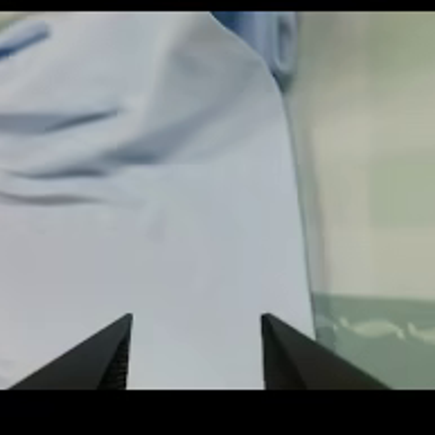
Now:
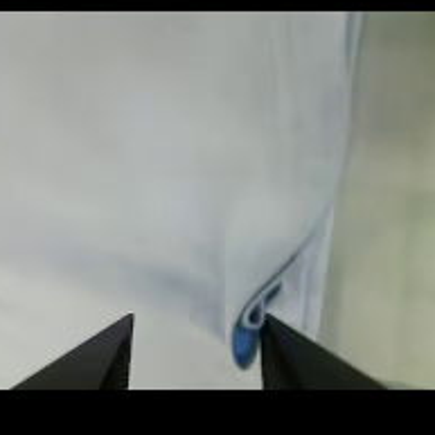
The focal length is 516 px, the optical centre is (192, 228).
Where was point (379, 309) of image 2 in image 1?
[375, 246]
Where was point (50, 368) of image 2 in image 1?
on the gripper
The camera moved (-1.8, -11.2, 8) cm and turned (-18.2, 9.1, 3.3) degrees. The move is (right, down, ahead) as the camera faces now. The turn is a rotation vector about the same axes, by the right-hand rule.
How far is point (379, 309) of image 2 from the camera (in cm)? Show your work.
In image 1: (375, 246)
Lens distortion: small
With the camera's turn undone = (375, 246) rotated by (18.2, -9.1, -3.3) degrees = (288, 72)
Parallax in y = 72 − 309 = -237 px
Pixels from centre = 72 − 228 = -156 px
Depth = (focal length × move down − pixels from centre × move ahead) / parallax = (516 × (-11.2) − (-156) × 8) / (-237) = (-5779.2 − (-1248)) / (-237) = -4531.2 / (-237) = 19.1 cm
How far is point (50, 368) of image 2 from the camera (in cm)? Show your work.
In image 1: it moves with the camera, so can't triangulate
Depth by eye ≈ 14.2 cm
